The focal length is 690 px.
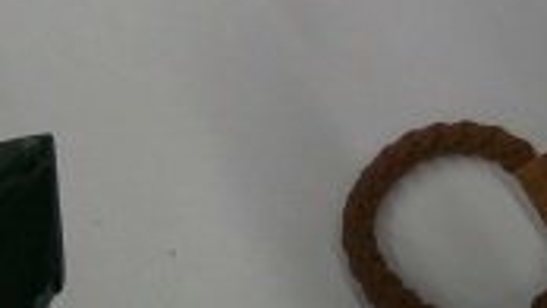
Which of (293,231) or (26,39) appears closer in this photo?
(293,231)

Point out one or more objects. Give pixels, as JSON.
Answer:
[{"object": "brown ring", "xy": [469, 237]}]

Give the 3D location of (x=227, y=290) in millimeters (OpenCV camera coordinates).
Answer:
(-10, 32, 166)

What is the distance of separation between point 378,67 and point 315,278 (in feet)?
0.18

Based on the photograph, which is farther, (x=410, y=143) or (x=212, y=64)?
(x=212, y=64)

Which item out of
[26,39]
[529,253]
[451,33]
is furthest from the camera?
[26,39]

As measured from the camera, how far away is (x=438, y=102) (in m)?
0.17

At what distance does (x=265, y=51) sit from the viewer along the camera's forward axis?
0.600 feet

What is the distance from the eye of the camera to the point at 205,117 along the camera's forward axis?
0.595 feet

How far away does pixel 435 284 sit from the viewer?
0.15 meters

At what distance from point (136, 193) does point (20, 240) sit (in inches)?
4.23

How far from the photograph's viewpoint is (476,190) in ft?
0.52

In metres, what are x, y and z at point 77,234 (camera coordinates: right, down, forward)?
(-0.050, 0.020, 0.180)

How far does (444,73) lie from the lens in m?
0.17

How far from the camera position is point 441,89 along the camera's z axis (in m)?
0.17

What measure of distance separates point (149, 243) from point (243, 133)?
0.118ft

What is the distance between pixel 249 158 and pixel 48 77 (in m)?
0.07

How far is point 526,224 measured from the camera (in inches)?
6.03
